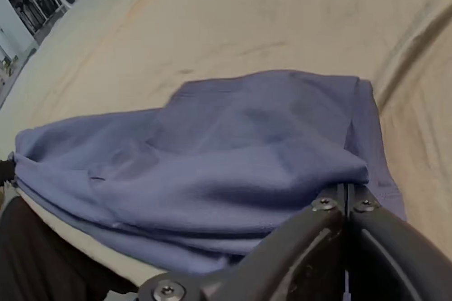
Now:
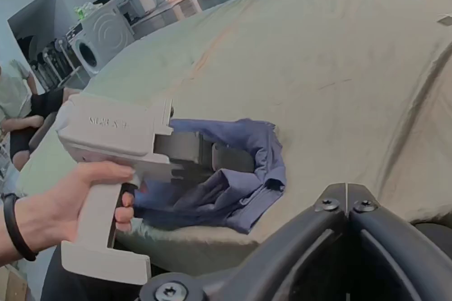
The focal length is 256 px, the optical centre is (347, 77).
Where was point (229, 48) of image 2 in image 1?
out of view
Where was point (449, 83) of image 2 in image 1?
[437, 75]
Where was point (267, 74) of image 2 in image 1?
[192, 23]
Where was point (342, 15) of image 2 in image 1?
out of view
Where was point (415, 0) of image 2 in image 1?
out of view
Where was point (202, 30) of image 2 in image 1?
out of view
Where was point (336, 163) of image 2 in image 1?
hidden
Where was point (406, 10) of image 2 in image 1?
out of view
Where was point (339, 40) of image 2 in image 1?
out of view
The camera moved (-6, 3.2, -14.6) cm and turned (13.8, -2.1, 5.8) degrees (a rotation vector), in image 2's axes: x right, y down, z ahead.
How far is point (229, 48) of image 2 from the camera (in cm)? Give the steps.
In image 1: out of view, so can't triangulate
Depth by eye ≈ 64.9 cm
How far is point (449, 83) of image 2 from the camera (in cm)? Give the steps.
In image 1: (437, 75)
Lens distortion: too large to triangulate
Depth by eye ≈ 35.2 cm
